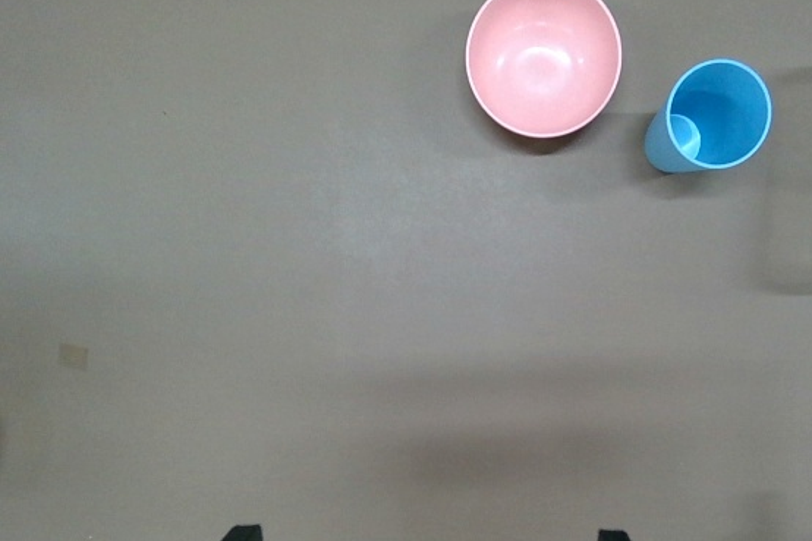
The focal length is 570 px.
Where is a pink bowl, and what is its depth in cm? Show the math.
Location: (543, 46)
Edge pixels: (466, 59), (620, 59)
Apparent span = 620 - 466 = 154 px
Real span ≈ 13.3 cm
Distance from the camera = focal length × real span / apparent span = 570 × 13.3 / 154 = 49.2 cm
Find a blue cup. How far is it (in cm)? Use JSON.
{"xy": [714, 119], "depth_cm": 50.8}
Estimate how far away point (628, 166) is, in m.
0.548
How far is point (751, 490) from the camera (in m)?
0.585
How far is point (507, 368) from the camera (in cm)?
57.0
